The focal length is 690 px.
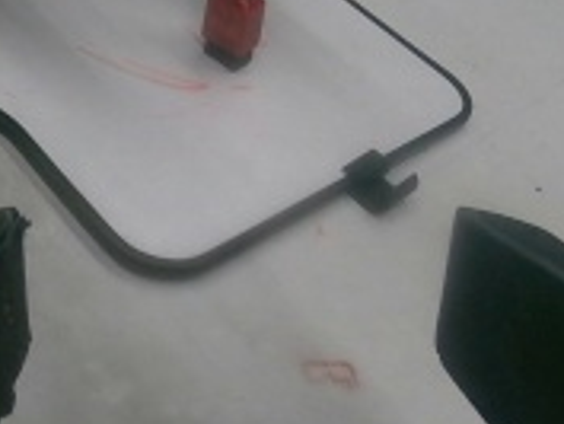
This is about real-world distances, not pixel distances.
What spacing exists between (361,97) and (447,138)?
3.4 cm

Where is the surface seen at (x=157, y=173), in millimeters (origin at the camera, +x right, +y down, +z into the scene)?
(-35, -11, 192)

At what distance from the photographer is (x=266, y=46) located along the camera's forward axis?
250mm

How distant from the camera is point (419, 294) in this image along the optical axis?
0.20 metres

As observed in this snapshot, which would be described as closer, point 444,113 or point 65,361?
point 65,361

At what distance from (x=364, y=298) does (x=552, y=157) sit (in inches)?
4.48

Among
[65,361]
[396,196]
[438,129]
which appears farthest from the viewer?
[438,129]

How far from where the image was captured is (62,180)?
0.590 ft

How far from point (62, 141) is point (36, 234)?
0.03 metres

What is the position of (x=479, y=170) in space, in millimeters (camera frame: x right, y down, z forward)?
(66, -14, 248)

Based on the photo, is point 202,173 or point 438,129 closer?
point 202,173

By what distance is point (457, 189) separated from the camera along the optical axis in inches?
9.32

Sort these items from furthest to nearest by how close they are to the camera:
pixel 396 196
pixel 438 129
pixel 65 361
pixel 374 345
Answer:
pixel 438 129, pixel 396 196, pixel 374 345, pixel 65 361

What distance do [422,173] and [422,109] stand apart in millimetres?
29

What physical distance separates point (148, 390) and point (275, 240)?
0.06m

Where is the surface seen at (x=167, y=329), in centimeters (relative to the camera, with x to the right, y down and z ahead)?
(-2.8, 2.9, 16.5)

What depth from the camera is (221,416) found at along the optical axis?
15.5 centimetres

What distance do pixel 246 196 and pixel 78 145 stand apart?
0.05m

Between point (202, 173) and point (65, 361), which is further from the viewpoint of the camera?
point (202, 173)

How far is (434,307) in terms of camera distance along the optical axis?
19.9 cm

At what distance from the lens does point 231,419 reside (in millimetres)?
155

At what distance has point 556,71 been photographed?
311 mm

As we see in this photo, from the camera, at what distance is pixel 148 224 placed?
7.06 inches
